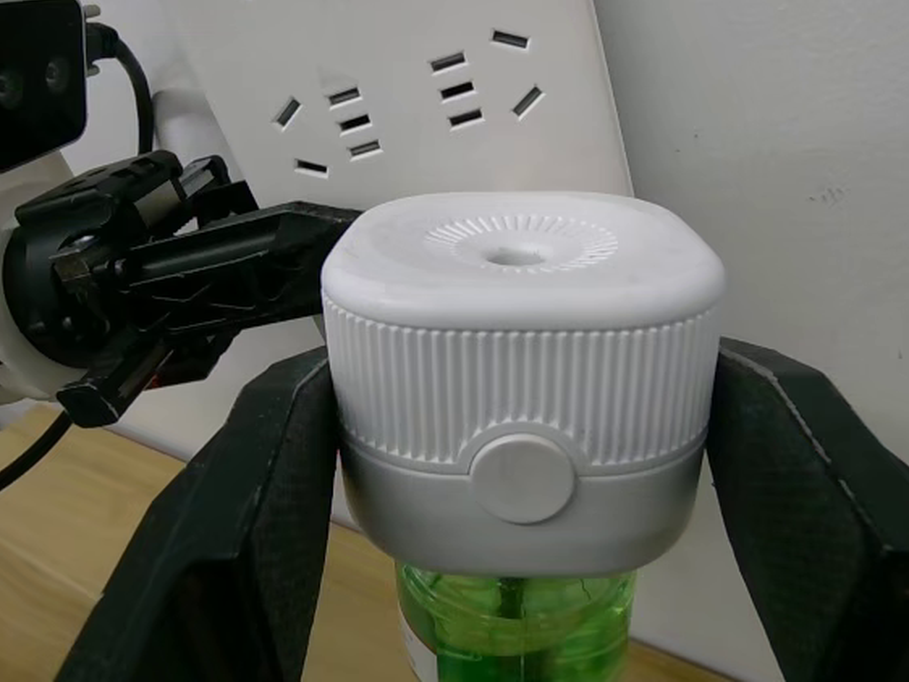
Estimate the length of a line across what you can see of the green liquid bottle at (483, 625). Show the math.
Real span ≈ 4.0 cm
Opposite edges: (403, 623), (627, 631)
Span in the image = sqrt((627 - 403)^2 + (631 - 623)^2) = 224 px
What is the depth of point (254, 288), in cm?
16.4
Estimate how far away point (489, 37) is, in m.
0.140
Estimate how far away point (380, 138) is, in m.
0.156
